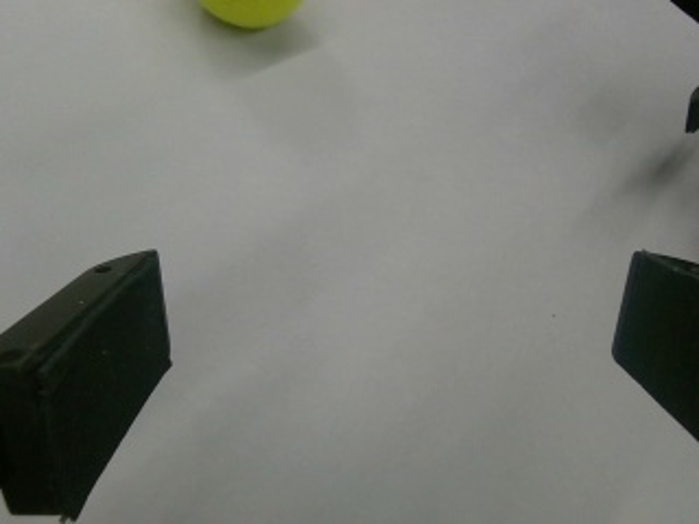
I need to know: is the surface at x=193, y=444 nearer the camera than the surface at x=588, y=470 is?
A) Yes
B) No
A)
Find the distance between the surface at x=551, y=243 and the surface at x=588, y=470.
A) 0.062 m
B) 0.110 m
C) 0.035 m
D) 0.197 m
B)
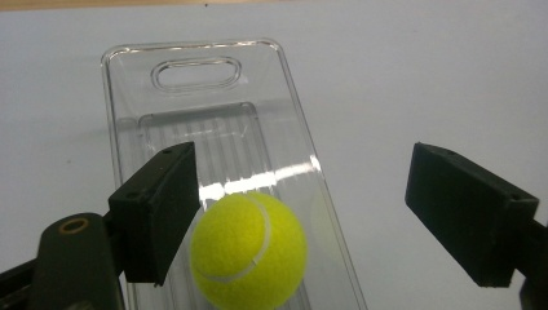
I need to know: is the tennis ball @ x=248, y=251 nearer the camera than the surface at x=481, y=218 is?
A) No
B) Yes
A)
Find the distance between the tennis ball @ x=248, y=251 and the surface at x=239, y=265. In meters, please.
0.008 m.
